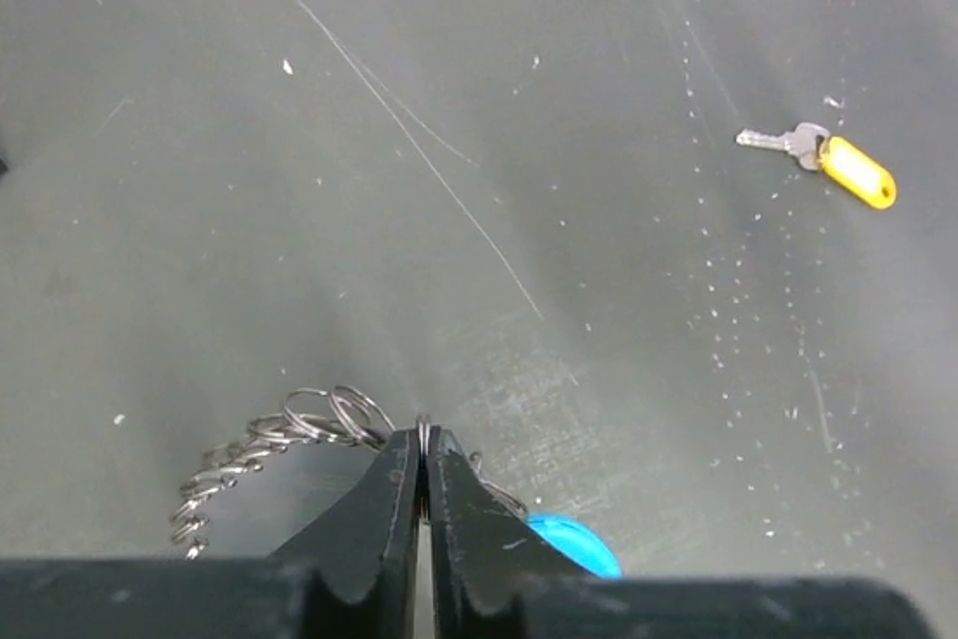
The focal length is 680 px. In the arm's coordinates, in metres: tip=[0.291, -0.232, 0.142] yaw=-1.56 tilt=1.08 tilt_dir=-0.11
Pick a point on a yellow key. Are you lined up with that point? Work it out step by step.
Yellow key: pixel (842, 160)
Spot straight below the gripper: (355, 467)
Error right in the picture: about 0.238 m
Error up in the picture: about 0.152 m
Picture right, in the arm's axes = (cos(yaw), sin(yaw)) = (cos(-1.56), sin(-1.56)) = (0.011, -1.000)
Picture up, in the arm's axes = (-sin(yaw), cos(yaw)) = (1.000, 0.011)
Move = error right * picture right + error up * picture up = 0.238 * (0.011, -1.000) + 0.152 * (1.000, 0.011) = (0.155, -0.236) m
New position = tip + move = (0.291, -0.232) + (0.155, -0.236) = (0.446, -0.468) m
Distance to move = sqrt(0.155^2 + (-0.236)^2) = 0.282 m
Lined up (within 0.02 m)? 0.282 >= 0.02, so no
